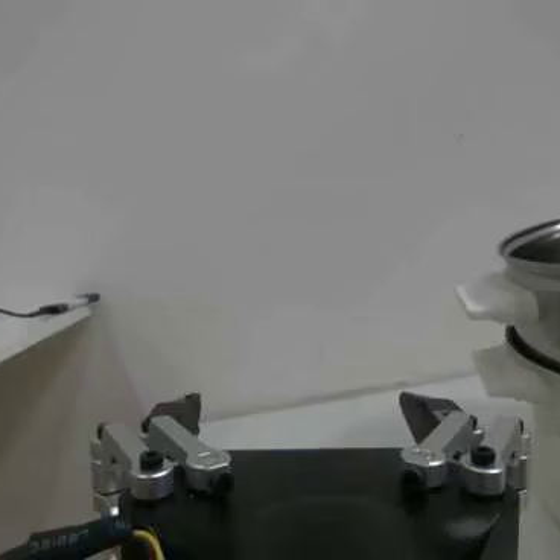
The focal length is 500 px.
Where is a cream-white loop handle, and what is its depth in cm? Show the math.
Position in the image: (495, 300)
Opposite edges: (460, 299), (534, 299)
Span in the image = 534 − 460 = 74 px
True span ≈ 5.1 cm
Distance from the camera = focal length × true span / span in the image = 500 × 5.1 / 74 = 34.5 cm
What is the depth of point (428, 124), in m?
0.641
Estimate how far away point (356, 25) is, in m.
0.630
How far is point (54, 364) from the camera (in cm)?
74.5
